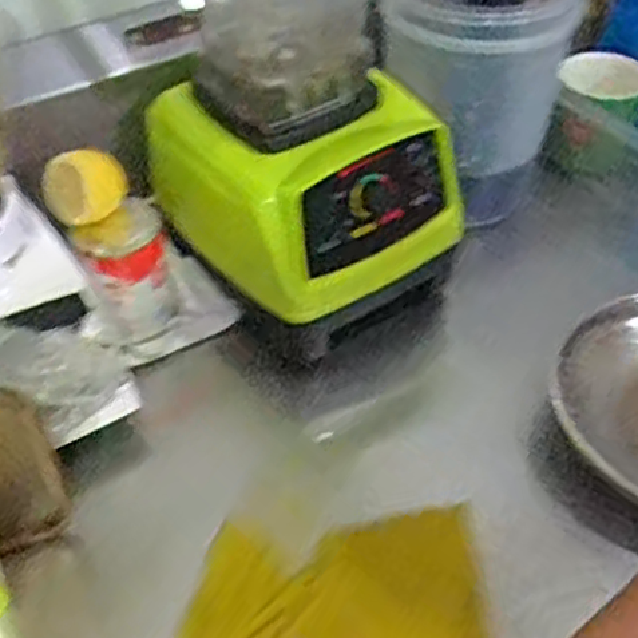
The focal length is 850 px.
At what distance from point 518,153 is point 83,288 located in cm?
43.6

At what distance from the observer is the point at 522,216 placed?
2.850 ft

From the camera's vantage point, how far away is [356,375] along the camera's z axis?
0.738m

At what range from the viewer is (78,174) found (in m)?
0.662

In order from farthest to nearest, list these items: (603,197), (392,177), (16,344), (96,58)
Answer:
1. (603,197)
2. (96,58)
3. (392,177)
4. (16,344)

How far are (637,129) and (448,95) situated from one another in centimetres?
17.5

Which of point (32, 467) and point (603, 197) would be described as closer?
point (32, 467)

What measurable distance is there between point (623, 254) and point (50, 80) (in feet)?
1.867

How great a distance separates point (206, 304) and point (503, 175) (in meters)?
0.317

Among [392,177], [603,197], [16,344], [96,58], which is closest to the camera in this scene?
[16,344]

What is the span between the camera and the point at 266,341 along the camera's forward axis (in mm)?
738

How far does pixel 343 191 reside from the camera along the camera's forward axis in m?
0.652

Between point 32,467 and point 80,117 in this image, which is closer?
point 32,467

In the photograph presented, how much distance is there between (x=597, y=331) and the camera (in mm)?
710

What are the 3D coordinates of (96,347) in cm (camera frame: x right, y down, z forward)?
(-14.4, 1.8, 53.9)

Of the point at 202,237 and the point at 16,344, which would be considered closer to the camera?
the point at 16,344

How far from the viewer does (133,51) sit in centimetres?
77.2

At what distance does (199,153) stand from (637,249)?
0.437 metres

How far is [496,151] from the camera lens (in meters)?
0.815

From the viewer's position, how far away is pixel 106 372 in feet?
1.771

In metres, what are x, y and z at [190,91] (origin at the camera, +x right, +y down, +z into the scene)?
(-0.108, -0.192, 0.698)

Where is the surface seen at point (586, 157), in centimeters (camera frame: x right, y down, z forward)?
(24.9, -15.3, 81.7)

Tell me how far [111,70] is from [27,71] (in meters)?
0.079
